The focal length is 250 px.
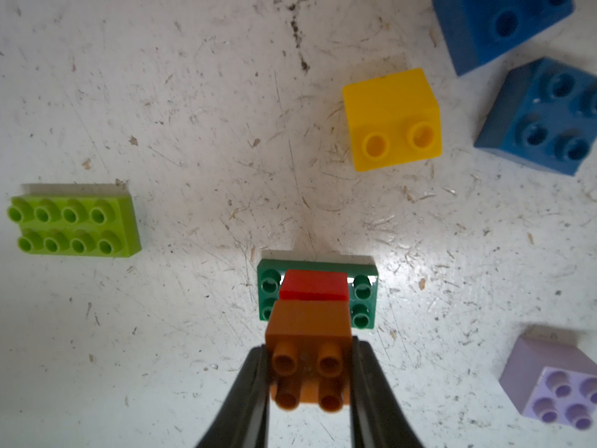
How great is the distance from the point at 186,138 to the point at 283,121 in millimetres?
52

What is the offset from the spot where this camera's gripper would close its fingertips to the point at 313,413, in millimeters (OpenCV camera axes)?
(7, 68, 73)

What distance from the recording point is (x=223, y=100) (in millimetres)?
125

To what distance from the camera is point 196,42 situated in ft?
0.394

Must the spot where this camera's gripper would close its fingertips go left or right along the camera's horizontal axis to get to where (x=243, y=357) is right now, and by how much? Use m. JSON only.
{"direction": "left", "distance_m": 0.038}

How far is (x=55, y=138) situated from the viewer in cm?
14.1

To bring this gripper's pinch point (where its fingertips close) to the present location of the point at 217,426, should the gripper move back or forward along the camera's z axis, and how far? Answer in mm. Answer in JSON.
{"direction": "back", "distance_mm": 33}

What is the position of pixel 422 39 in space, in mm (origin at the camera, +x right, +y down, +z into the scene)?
(56, -77, 109)

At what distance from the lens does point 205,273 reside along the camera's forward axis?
151mm

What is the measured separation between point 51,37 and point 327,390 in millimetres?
197

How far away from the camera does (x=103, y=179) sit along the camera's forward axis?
0.472 ft

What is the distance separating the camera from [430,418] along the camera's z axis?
0.525 ft

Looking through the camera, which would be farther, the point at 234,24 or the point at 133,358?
the point at 133,358

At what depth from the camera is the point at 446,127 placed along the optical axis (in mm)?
116

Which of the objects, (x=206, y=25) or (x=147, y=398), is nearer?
(x=206, y=25)

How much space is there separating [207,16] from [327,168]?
8.7 cm

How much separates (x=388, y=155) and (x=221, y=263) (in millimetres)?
106

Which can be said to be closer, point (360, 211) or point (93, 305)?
point (360, 211)

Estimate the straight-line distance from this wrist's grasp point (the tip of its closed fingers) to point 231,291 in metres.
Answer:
0.072

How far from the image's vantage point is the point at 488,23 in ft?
0.288

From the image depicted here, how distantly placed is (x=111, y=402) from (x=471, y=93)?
285 millimetres

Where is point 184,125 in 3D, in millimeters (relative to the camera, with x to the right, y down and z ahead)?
(-59, -48, 131)

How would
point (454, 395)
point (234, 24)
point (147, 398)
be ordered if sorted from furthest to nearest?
1. point (147, 398)
2. point (454, 395)
3. point (234, 24)

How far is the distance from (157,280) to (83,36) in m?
0.124

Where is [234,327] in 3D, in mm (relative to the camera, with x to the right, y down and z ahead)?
(-39, 60, 159)

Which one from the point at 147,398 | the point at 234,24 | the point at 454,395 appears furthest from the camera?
the point at 147,398

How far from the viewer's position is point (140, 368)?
175 millimetres
